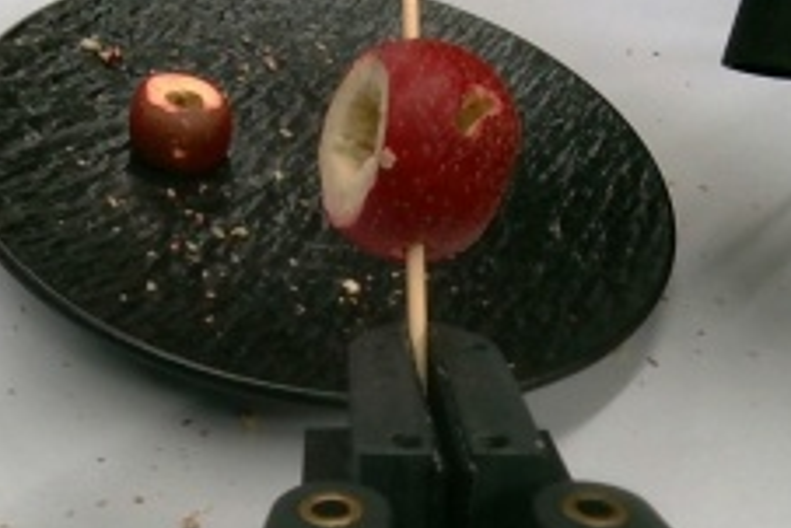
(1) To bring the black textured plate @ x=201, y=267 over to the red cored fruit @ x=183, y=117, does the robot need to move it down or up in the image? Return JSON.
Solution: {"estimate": "up"}
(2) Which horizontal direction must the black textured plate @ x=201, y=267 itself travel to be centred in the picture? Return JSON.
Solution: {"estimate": "right"}
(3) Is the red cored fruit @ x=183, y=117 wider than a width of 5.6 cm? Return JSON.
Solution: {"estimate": false}
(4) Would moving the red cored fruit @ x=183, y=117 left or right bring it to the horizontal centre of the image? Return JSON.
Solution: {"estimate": "right"}
